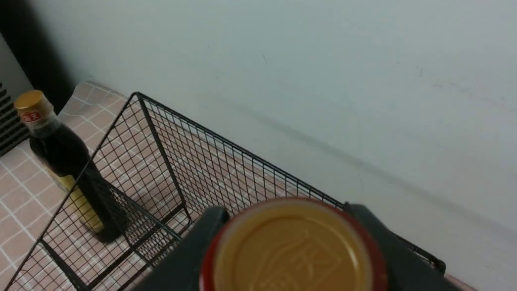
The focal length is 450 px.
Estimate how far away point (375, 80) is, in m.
0.449
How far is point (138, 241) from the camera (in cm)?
63.0
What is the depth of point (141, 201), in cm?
73.2
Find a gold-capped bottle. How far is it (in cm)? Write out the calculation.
Pixel: (60, 150)
Edge pixels: (53, 177), (88, 153)
Size in the image = sqrt((88 - 53)^2 + (177 - 153)^2) = 42 px
True size: about 5.3 cm
Depth = focal length * true size / size in the image = 450 * 5.3 / 42 = 56.8 cm
